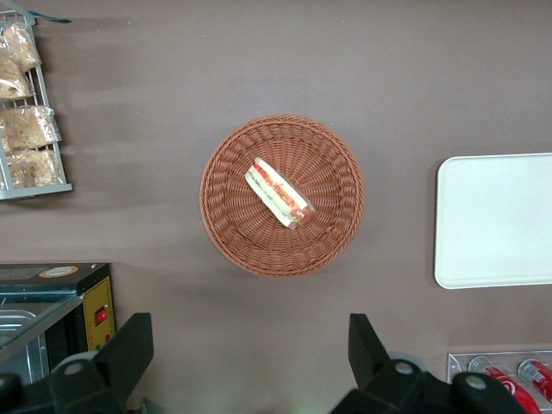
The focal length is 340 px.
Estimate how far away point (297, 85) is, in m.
0.591
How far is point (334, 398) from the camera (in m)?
0.723
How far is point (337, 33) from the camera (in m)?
0.579
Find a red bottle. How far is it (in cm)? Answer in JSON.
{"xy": [479, 364], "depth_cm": 69.3}
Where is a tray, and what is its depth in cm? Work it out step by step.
Position in the image: (493, 235)
Opposite edges: (493, 155), (493, 285)
Size in pixels = 285 - 155 = 130 px
Actual size ≈ 25.3 cm
Distance from the camera = focal length × actual size / size in pixels = 340 × 25.3 / 130 = 66.2 cm
